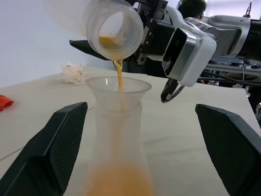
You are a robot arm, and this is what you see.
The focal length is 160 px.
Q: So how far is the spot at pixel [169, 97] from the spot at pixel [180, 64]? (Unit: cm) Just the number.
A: 7.2
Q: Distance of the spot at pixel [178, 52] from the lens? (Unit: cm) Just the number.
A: 14.5
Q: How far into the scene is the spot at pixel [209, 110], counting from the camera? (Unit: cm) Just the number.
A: 8.8
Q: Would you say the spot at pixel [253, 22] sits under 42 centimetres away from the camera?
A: yes
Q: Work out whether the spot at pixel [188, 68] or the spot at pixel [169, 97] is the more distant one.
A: spot at pixel [169, 97]
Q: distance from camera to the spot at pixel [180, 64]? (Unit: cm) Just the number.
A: 14.8
